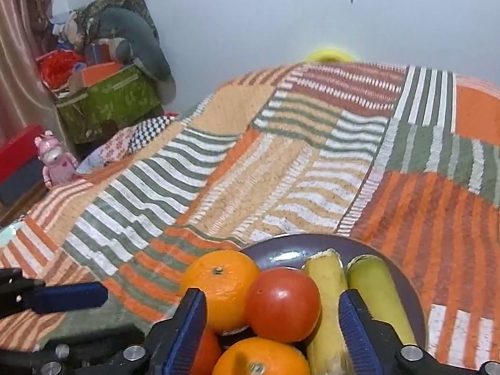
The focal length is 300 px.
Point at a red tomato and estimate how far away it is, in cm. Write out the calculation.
Location: (283, 307)
Opposite edges: (247, 295), (320, 313)
Size in pixels = sqrt((320 - 247)**2 + (313 - 295)**2) = 75 px
Real size ~ 4.6 cm
Distance = focal length * real size / size in pixels = 300 * 4.6 / 75 = 18.4 cm
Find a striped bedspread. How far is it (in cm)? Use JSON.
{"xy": [426, 165], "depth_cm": 33.6}
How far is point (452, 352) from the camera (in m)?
0.18
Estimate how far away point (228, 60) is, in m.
1.27
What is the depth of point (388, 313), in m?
0.17
